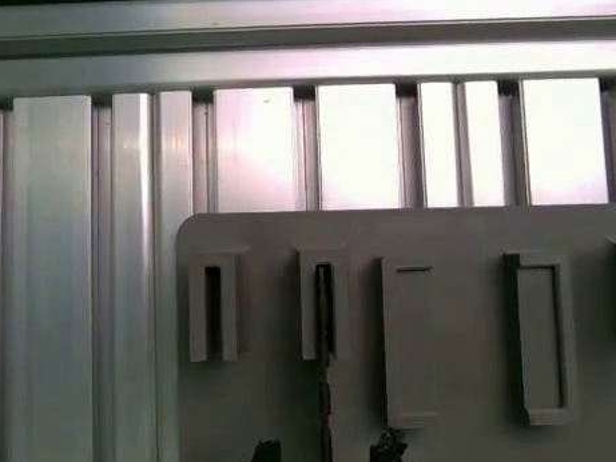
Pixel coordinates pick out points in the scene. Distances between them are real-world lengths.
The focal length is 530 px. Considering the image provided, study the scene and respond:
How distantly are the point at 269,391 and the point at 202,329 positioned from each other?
0.04 meters

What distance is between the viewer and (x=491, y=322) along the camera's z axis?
0.20 meters

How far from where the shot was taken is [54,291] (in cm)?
19.3

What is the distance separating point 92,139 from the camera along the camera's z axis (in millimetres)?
198

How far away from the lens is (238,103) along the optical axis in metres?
0.20

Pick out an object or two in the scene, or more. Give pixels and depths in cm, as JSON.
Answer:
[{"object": "grey holder plate", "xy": [461, 294], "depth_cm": 19.7}]

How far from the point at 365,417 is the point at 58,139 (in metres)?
0.15

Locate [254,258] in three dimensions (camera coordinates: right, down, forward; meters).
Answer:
(-0.020, 0.010, 0.193)

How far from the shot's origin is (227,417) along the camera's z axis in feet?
0.63

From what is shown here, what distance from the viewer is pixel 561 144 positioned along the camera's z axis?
209 mm

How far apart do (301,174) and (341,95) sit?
3.4 cm

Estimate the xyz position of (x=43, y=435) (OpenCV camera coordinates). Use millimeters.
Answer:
(-99, 76, 191)

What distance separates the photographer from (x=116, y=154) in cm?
19.8

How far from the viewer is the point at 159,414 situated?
195mm

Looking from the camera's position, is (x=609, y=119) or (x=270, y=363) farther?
(x=609, y=119)

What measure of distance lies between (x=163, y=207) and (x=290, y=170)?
50mm
